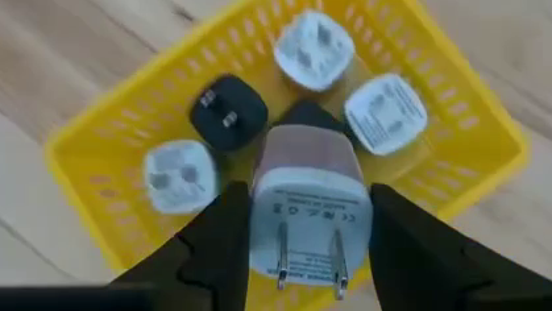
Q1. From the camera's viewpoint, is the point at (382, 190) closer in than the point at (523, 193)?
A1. Yep

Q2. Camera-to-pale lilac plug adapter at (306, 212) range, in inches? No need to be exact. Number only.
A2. 4

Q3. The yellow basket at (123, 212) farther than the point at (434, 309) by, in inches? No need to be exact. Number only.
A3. 4

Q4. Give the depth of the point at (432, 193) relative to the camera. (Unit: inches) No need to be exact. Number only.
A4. 7

